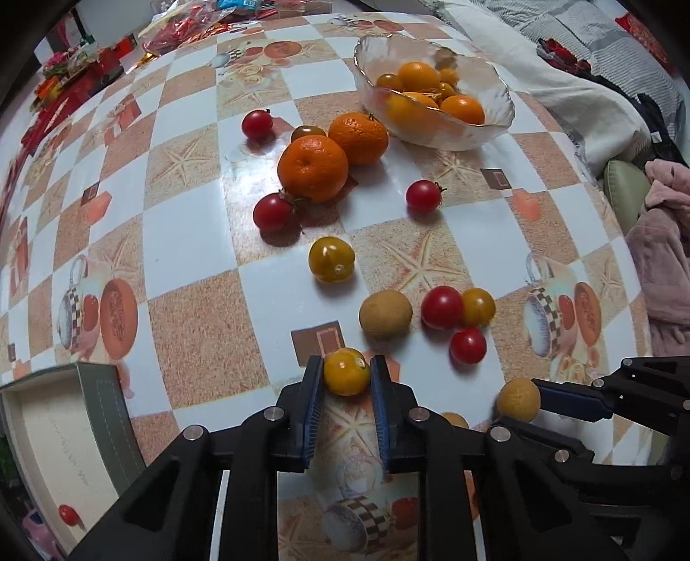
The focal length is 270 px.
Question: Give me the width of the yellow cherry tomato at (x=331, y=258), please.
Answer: 2.2 cm

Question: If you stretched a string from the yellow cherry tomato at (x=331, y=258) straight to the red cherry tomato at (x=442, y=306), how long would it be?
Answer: 5.8 cm

